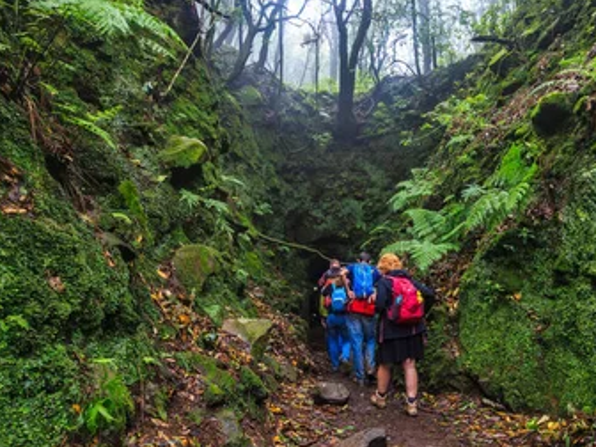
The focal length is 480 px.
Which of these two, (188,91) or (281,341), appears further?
(188,91)

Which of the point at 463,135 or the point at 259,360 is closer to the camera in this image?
the point at 259,360

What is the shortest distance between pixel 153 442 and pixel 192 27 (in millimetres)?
9267

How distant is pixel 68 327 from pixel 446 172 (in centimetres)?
769

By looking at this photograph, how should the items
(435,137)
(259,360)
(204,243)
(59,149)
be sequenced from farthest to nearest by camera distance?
1. (435,137)
2. (204,243)
3. (259,360)
4. (59,149)

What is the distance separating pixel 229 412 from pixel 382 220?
790 cm

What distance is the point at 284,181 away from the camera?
13.5 m

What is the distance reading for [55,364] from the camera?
2971 millimetres

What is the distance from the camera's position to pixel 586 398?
4.09 meters

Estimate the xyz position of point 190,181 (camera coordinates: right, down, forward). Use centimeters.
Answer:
(-158, -61, 768)

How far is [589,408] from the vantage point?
3979 millimetres

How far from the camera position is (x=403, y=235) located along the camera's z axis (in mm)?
9574

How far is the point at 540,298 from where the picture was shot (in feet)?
17.3

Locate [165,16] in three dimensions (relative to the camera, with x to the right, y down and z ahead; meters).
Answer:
(-2.45, -3.94, 9.96)

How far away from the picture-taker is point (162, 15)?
9.87 metres

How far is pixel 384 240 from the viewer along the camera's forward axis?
10361 millimetres

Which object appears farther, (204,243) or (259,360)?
(204,243)

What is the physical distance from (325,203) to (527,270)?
7.64 metres

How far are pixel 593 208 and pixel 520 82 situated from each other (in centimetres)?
534

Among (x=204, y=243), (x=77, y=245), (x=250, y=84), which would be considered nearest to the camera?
(x=77, y=245)

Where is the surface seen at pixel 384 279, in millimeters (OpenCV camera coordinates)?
(1102, 710, 5943)

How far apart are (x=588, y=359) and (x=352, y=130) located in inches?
452

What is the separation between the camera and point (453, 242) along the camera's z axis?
23.1 feet
